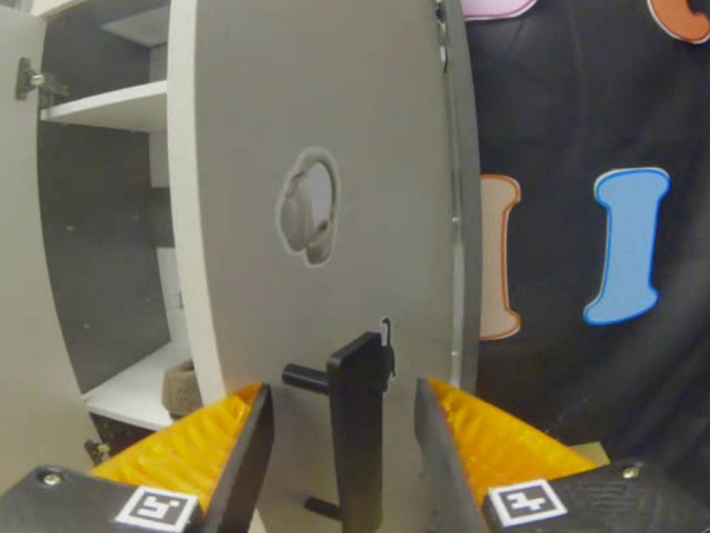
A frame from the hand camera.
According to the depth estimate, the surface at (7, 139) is 393 millimeters from the camera.
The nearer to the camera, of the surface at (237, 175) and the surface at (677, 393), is the surface at (237, 175).
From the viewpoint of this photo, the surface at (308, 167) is 171 millimeters away.
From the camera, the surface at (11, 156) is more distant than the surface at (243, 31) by 278 millimeters.
